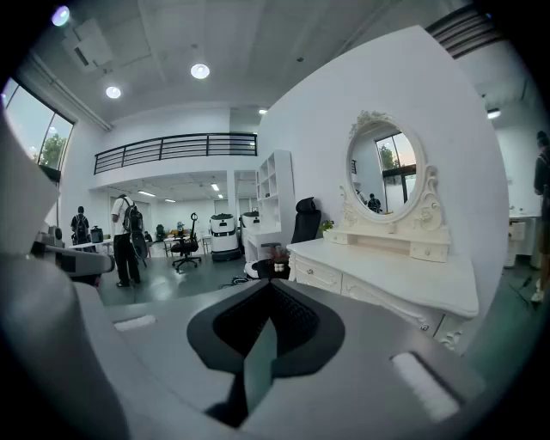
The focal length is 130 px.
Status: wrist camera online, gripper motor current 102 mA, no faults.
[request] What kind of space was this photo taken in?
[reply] a large, high-ceilinged indoor workspace
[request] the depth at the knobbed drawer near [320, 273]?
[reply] 0.61 meters
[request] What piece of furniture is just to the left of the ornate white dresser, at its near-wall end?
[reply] a black office chair
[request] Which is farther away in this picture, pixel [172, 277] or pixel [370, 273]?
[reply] Pixel [172, 277]
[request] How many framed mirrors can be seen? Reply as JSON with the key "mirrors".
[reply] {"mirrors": 1}
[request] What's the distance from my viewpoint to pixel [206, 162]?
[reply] 3.34 meters
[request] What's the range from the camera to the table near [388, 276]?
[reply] 0.35 meters
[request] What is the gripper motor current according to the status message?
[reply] The gripper motor current is 102 mA.
